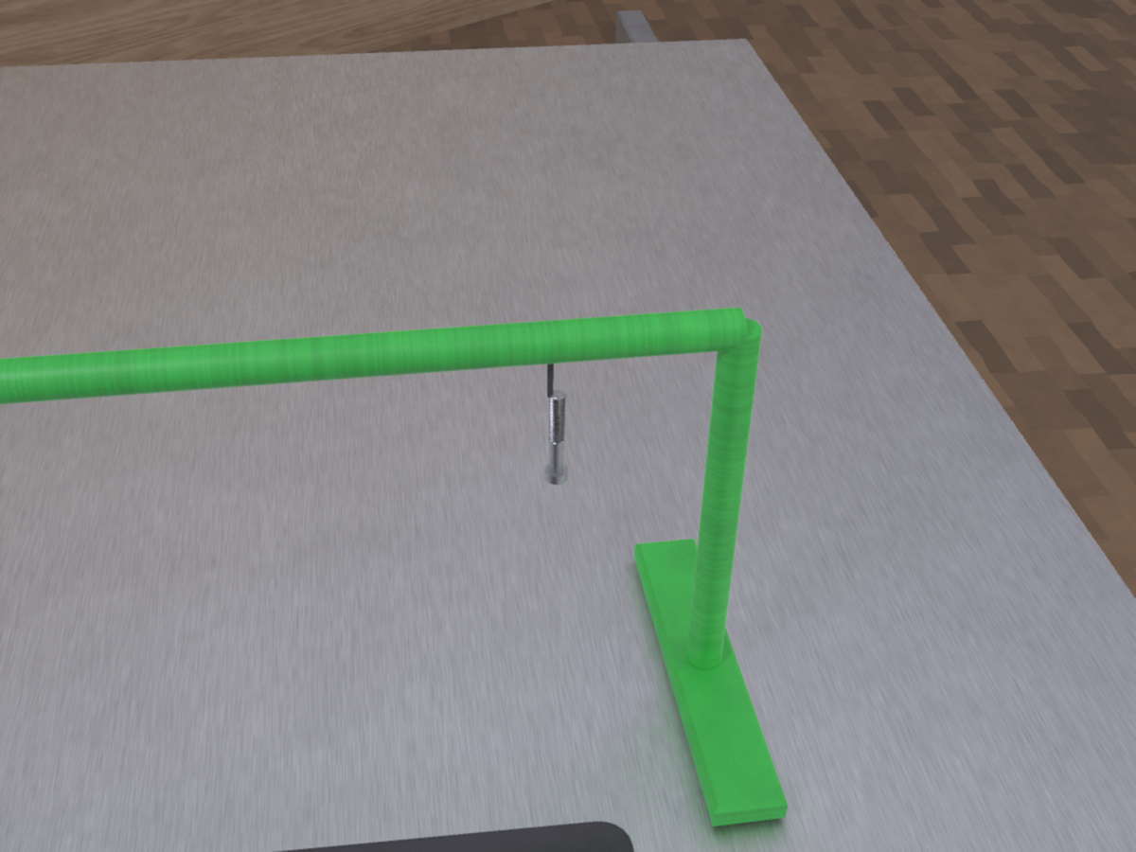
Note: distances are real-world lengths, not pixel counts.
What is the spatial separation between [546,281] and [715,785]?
418mm

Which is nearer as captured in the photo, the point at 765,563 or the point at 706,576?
the point at 706,576

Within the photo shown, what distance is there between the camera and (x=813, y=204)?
0.97 metres

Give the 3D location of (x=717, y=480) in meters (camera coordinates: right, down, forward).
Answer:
(0.058, 0.021, 0.521)

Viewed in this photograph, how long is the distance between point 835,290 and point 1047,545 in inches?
10.07

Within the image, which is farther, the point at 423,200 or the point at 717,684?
the point at 423,200

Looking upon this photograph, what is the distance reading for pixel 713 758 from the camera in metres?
0.55

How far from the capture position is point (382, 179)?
0.98m

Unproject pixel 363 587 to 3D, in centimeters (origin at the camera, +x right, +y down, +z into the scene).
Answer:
(-9.8, 7.7, 63.9)

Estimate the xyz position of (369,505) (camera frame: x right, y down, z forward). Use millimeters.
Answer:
(-102, 41, 687)

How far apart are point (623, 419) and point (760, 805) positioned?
274mm

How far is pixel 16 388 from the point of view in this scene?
0.45 meters

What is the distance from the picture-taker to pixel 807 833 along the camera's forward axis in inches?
20.92

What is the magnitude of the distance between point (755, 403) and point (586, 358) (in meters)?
0.31

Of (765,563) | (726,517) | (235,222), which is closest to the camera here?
(726,517)

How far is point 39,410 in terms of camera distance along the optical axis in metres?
0.75

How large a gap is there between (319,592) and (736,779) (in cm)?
22.0

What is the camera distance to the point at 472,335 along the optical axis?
1.534ft

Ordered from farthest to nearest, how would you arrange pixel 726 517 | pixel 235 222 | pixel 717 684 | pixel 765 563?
1. pixel 235 222
2. pixel 765 563
3. pixel 717 684
4. pixel 726 517

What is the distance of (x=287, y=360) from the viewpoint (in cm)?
45.8

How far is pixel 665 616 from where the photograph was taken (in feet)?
2.00

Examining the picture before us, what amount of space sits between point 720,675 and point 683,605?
0.148ft

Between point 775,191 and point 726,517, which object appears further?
point 775,191
